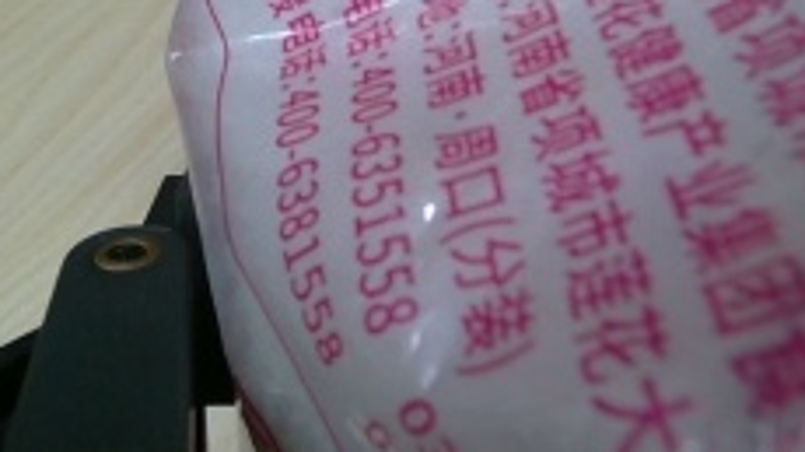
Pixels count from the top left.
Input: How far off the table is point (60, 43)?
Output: Roughly 0.0 centimetres
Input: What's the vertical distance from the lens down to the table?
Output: Roughly 17.6 centimetres
